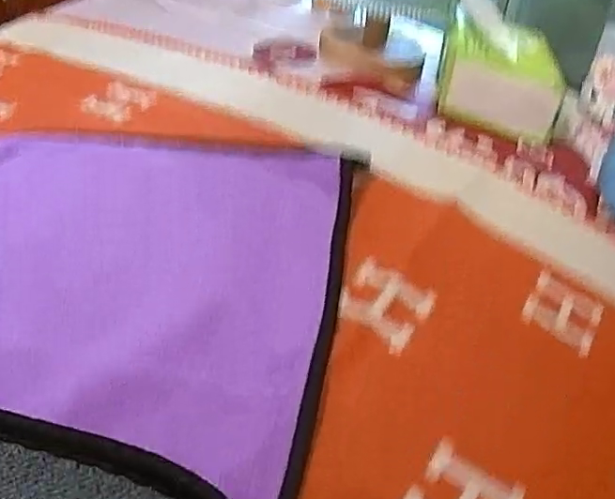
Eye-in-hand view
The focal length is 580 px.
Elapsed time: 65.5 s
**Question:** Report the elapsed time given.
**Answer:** The elapsed time is 65.5 s.

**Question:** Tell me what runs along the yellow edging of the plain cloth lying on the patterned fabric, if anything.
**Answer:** The edging is dark, not yellow.

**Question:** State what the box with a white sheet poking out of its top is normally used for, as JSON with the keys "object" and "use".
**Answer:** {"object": "tissue box", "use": "holding and dispensing tissues"}

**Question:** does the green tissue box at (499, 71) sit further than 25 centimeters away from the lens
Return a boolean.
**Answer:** true

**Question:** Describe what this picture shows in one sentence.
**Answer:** A purple cloth with dark edging lies on an orange fabric with pale patterns, with a few blurry items on a surface behind it.

